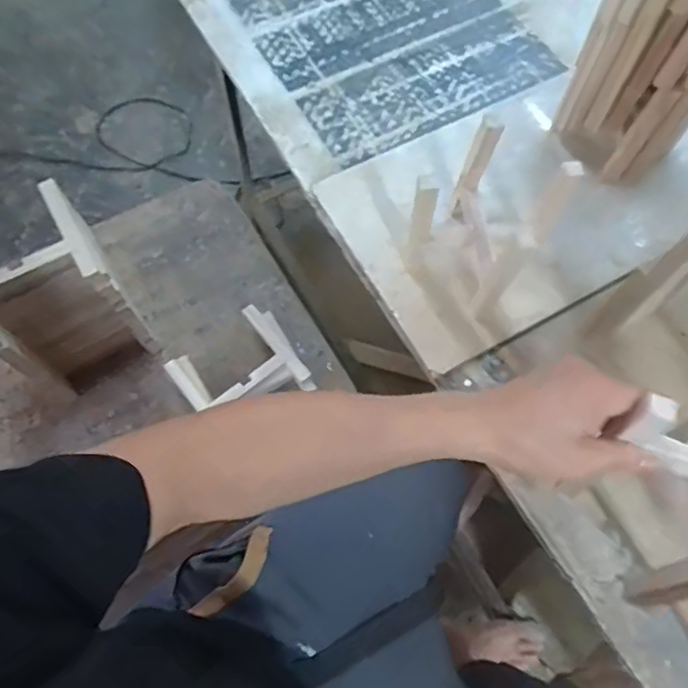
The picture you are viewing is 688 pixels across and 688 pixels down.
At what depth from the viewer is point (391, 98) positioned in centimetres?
80.2

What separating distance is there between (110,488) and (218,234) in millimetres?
739

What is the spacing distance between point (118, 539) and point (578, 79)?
27.00 inches

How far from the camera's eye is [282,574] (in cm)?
56.2

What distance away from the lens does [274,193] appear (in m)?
1.471

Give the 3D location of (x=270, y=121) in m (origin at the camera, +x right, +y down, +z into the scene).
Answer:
(-0.103, -0.314, 0.789)

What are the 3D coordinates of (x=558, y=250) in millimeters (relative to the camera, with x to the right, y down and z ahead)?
(273, -118, 711)

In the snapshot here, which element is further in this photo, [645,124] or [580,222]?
[580,222]

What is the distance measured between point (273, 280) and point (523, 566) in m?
0.776

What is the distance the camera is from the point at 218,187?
102.9 centimetres

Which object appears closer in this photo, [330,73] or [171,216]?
[330,73]

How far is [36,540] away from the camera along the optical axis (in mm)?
301

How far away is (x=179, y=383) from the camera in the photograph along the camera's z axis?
2.843 ft

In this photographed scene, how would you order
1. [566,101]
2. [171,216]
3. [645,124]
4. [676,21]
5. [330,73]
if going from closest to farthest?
[676,21] → [645,124] → [566,101] → [330,73] → [171,216]

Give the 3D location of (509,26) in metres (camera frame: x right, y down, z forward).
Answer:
(0.251, -0.481, 0.845)

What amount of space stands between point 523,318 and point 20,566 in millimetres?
540

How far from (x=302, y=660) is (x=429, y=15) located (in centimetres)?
89.0

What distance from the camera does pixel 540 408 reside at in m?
0.390

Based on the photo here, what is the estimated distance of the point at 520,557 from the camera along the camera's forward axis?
1.167 meters

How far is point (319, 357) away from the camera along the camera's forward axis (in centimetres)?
89.1

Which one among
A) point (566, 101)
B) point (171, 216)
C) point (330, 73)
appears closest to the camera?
point (566, 101)

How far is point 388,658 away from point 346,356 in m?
0.799
